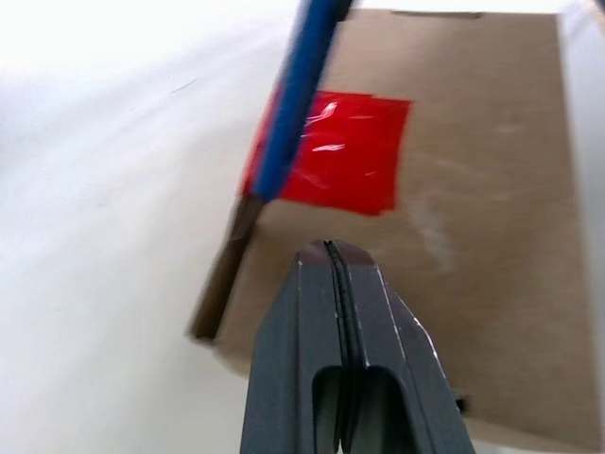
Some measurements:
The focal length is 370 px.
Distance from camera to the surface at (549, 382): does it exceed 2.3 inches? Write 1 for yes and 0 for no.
1

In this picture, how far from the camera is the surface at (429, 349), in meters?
0.06 meters.

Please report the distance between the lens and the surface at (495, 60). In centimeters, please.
13 centimeters.

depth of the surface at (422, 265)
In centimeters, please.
10 centimeters.

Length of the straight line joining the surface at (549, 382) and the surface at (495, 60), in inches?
4 inches.

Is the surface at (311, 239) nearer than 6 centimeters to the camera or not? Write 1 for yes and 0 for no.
0

